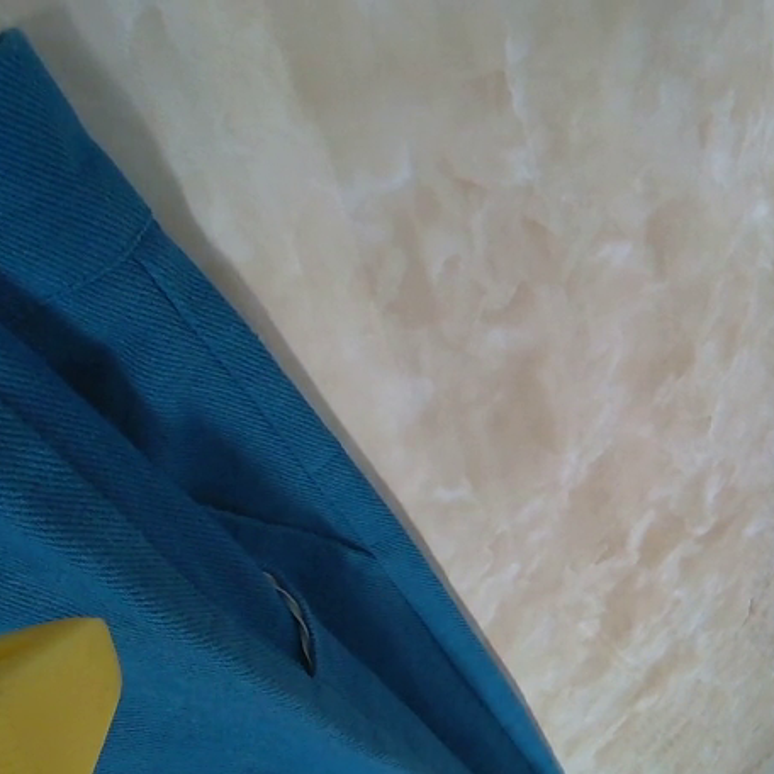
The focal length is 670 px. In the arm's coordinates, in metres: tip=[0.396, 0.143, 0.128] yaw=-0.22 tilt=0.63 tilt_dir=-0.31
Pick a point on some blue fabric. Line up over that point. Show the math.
Blue fabric: pixel (123, 465)
Going straight down, the gripper lands at: (205, 384)
Error right in the image ≈ -0.025 m
Error up in the image ≈ -0.006 m
Image right, in the arm's axes = (cos(yaw), sin(yaw)) = (cos(-0.22), sin(-0.22)) = (0.976, -0.218)
Image up, in the arm's axes = (-sin(yaw), cos(yaw)) = (0.218, 0.976)
Move = error right × image right + error up × image up = -0.025 × (0.976, -0.218) + (-0.006) × (0.218, 0.976) = (-0.026, 0.000) m
Target = tip + move = (0.396, 0.143) + (-0.026, 0.000) = (0.370, 0.143) m
Length of the move = √((-0.026)² + 0.000²) = 0.026 m
Lined up before moving (within 0.02 m)? 0.026 ≥ 0.02, so no
